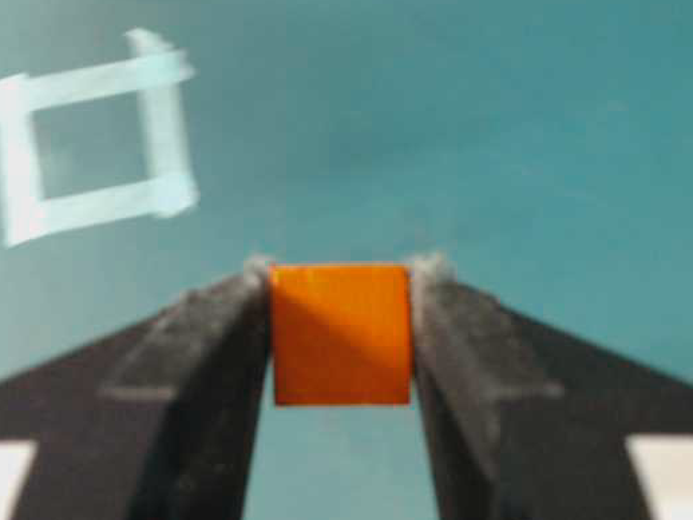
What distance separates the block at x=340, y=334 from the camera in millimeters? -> 150 mm
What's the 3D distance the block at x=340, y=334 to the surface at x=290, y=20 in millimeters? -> 195 mm
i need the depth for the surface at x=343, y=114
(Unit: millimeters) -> 313 mm
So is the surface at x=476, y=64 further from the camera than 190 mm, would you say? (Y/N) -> Y
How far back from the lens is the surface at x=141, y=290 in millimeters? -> 304 mm
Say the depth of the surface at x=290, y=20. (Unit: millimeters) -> 316 mm
